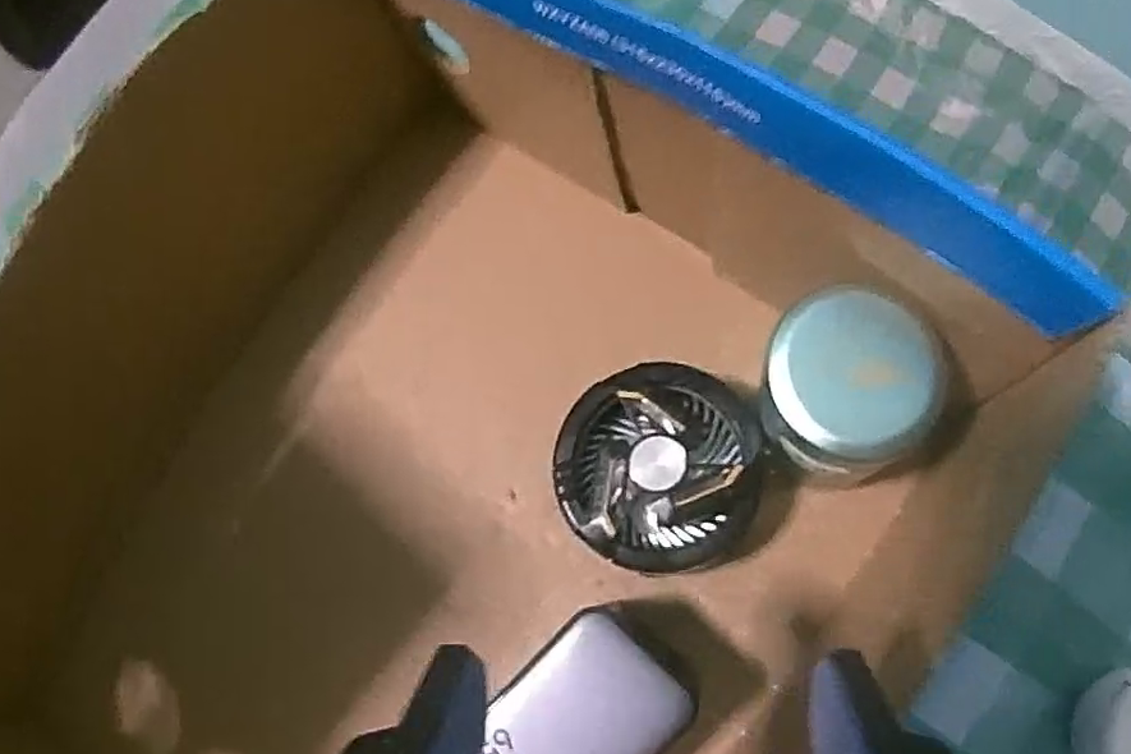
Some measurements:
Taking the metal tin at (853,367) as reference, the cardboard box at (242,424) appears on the left side in the photo.
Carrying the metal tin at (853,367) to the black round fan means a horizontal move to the left in the frame.
